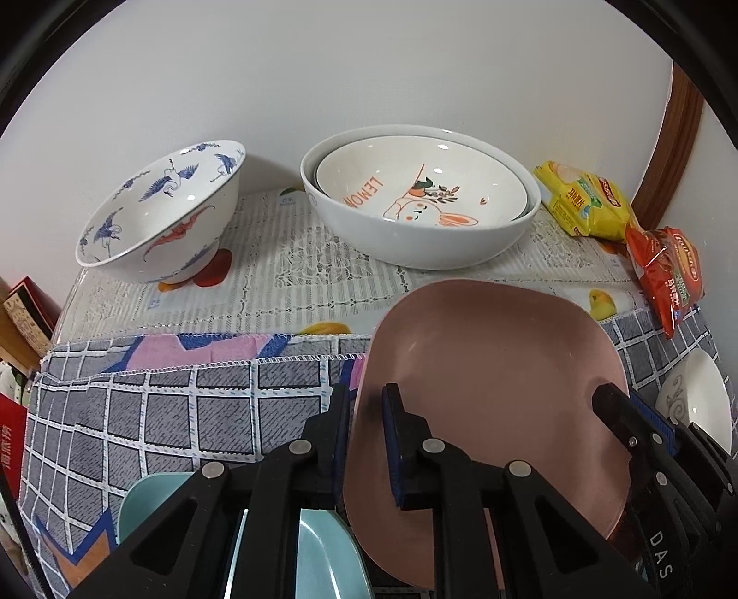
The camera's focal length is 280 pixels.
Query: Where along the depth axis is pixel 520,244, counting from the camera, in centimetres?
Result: Approximately 24.0 centimetres
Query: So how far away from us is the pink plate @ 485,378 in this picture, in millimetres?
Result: Approximately 141 millimetres
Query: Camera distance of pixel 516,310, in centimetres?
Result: Approximately 14.3 centimetres
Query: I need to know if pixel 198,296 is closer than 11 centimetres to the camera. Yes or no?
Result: No
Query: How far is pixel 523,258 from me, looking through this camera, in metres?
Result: Approximately 0.230 metres
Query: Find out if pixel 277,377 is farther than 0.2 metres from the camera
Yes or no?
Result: No
